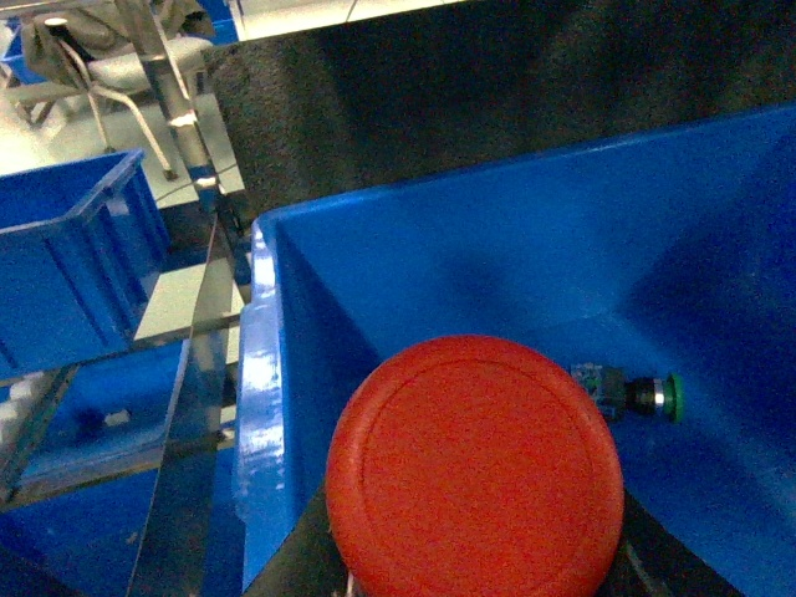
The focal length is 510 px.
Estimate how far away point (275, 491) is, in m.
0.18
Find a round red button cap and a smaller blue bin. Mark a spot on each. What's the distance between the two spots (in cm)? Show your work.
Round red button cap: pixel (474, 475), depth: about 6.4 cm
Smaller blue bin: pixel (83, 239), depth: about 52.7 cm
Gap across the image: about 36.1 cm
Depth gap = 52.7 - 6.4 = 46.3 cm
Straight-line distance = sqrt(gap across the image^2 + depth gap^2) = sqrt(36.1^2 + 46.3^2) = 58.7 cm
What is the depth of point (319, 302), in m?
0.39
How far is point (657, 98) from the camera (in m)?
0.39
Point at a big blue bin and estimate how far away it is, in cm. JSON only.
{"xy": [637, 254], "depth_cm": 44.6}
